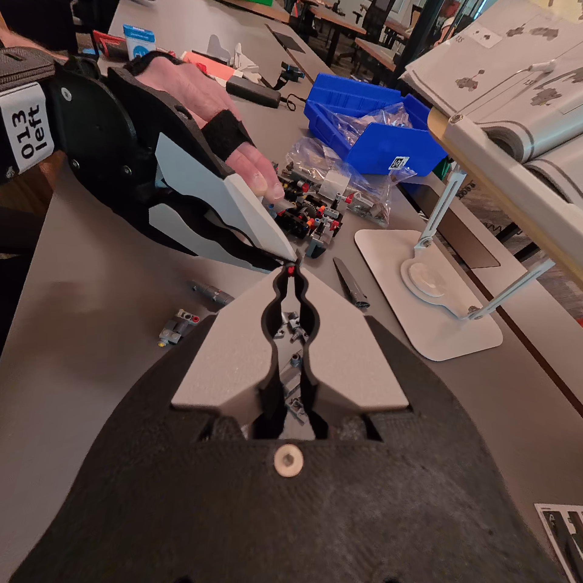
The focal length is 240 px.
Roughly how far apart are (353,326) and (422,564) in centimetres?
5.9

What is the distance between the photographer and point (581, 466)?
267 mm

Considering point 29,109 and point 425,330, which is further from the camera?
point 425,330

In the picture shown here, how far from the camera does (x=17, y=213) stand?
411 millimetres

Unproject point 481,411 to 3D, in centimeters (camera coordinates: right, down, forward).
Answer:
(21.3, 13.4, 27.4)

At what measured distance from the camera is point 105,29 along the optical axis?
41.99 inches

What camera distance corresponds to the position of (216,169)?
0.132m

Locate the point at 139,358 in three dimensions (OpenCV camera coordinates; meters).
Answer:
(-0.133, 0.058, 0.213)

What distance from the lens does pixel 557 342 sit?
14.97 inches

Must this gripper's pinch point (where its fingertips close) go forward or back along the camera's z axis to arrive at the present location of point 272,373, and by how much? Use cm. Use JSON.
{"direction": "back", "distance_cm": 8.1}

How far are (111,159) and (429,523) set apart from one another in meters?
0.206

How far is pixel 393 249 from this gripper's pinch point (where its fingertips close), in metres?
0.302

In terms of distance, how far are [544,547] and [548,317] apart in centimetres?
34.1

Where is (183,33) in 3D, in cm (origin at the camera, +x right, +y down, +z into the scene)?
(-33.6, -80.1, 76.0)

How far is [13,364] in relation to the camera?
187 mm

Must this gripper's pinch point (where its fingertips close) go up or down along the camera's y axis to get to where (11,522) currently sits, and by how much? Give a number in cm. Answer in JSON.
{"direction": "down", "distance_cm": 15.2}

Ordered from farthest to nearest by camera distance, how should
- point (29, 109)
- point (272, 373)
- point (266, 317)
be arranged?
point (29, 109)
point (266, 317)
point (272, 373)

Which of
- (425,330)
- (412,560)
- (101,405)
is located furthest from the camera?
(425,330)

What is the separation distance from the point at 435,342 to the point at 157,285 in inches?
13.19

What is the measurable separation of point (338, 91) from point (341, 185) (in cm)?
30.3

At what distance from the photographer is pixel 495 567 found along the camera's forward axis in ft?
0.123

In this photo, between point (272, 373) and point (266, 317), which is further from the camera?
point (266, 317)

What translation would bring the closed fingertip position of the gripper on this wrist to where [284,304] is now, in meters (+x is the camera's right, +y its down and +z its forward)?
(-0.008, 0.030, 0.134)

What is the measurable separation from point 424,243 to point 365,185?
0.151 meters

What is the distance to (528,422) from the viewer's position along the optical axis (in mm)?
282

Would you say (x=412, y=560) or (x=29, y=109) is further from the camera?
(x=29, y=109)

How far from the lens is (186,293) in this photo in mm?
261
